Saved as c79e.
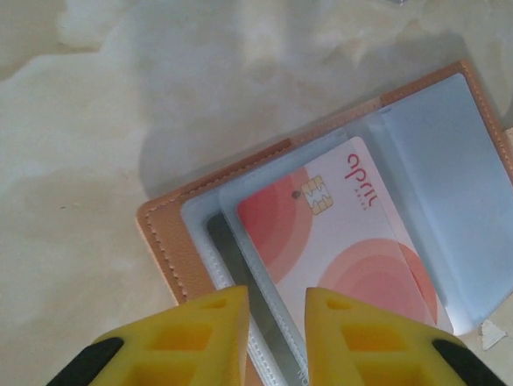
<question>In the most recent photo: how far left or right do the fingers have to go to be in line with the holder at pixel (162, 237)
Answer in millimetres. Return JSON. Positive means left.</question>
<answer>{"left_mm": 36}</answer>
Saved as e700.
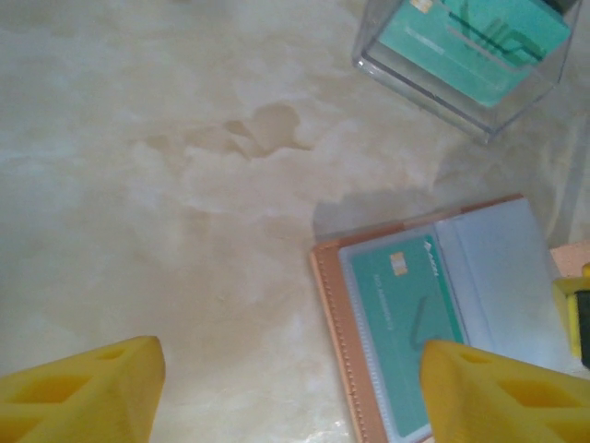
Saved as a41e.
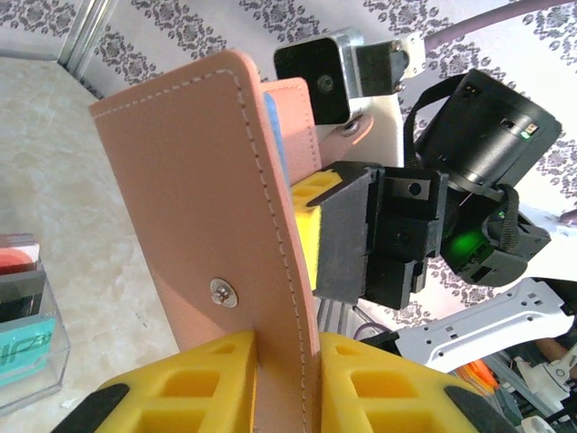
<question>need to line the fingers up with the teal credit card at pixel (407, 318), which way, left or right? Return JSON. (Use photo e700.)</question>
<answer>{"value": "right"}</answer>
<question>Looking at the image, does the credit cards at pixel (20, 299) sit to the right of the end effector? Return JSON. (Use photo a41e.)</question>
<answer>{"value": false}</answer>
